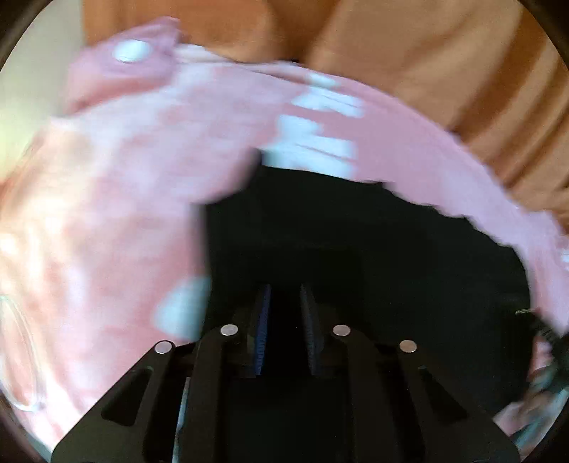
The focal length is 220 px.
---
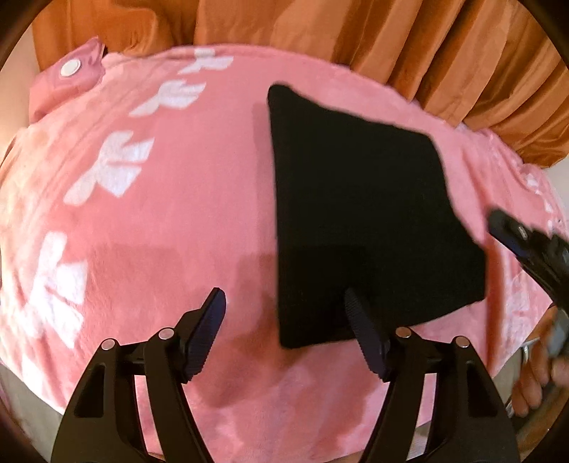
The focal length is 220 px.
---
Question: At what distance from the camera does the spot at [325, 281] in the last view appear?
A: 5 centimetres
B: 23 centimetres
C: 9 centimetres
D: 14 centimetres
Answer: D

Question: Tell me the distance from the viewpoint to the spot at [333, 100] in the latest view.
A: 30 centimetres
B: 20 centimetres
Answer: A

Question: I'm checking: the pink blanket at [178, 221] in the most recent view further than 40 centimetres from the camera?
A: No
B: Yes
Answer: A

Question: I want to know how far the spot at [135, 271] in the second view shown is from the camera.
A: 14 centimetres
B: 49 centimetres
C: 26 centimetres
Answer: A

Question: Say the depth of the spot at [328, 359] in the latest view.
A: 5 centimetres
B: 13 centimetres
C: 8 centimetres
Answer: B

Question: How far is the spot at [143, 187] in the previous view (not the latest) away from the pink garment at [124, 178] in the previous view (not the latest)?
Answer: 3 centimetres.

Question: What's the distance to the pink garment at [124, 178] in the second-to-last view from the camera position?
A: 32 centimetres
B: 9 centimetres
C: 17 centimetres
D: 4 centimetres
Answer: C

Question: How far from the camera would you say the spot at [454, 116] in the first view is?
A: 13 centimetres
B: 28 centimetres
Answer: B

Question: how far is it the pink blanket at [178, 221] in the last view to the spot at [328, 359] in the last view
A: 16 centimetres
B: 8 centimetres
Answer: A

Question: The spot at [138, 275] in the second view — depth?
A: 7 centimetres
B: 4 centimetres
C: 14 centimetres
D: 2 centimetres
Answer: C

